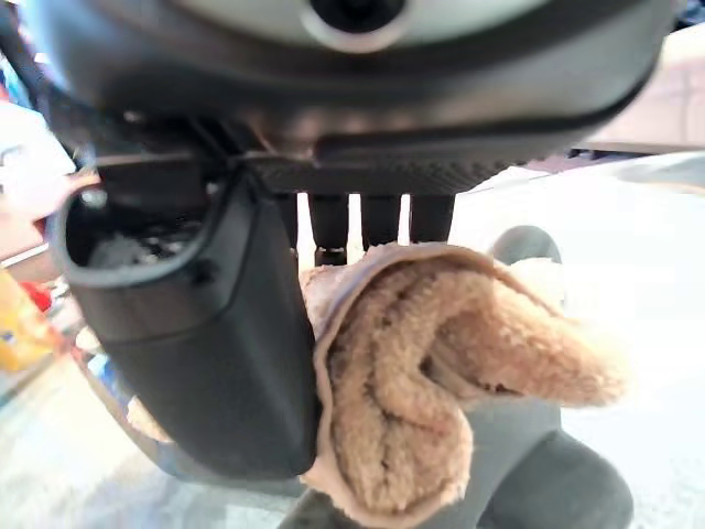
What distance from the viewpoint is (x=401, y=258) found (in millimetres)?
76

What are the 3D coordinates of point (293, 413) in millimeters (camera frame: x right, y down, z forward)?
(-13, 31, 74)

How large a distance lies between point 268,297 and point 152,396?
28 millimetres

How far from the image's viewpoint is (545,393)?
0.244 feet

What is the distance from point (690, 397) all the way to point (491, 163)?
0.192 metres

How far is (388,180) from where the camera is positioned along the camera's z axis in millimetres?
73

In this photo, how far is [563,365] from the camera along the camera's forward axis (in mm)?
75

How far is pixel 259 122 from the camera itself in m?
0.050

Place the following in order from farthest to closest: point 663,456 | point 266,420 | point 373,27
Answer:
point 663,456 → point 266,420 → point 373,27

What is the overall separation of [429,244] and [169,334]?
0.055 meters

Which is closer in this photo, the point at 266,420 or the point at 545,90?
the point at 545,90

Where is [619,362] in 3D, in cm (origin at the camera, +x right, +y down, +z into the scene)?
(6.3, 2.0, 7.8)

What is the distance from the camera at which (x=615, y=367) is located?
0.252 ft

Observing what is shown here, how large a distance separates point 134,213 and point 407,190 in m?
0.054

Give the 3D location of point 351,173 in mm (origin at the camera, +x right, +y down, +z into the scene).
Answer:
(0, -22, 72)

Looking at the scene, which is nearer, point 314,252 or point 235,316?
point 235,316

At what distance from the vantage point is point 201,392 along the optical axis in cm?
6.2

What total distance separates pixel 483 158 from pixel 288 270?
42mm

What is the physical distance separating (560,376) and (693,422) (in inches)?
5.65

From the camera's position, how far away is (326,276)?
101mm

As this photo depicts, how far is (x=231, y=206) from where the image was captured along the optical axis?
5.4 centimetres

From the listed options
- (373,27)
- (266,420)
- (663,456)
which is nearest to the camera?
(373,27)
